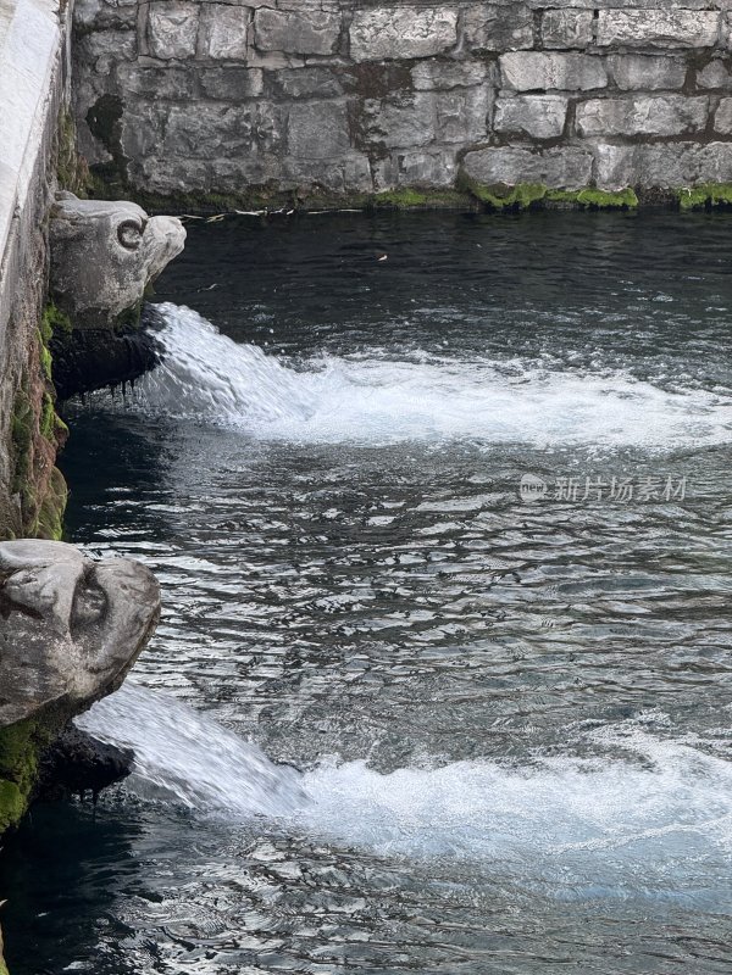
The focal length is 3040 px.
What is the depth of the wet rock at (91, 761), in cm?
786.3
